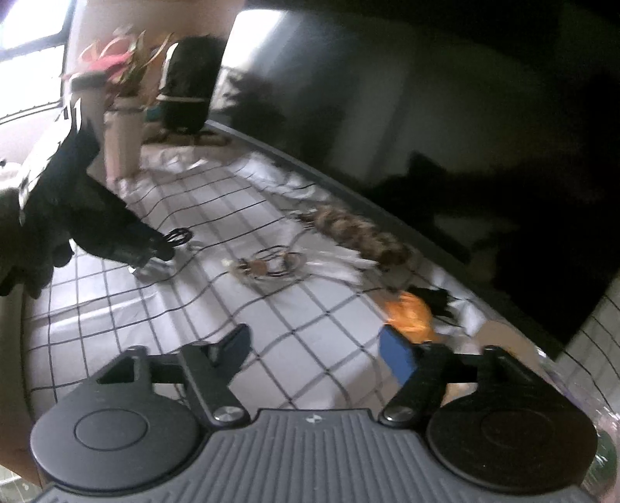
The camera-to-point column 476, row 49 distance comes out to 0.213 m.
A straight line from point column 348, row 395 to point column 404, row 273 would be 0.207 m long.
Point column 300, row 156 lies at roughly 0.406 m from the camera.
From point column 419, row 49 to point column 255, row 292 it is 0.332 m.
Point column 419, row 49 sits 0.256 m from the camera.
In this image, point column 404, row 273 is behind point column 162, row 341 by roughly 0.136 m.
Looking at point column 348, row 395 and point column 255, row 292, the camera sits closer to point column 348, row 395.
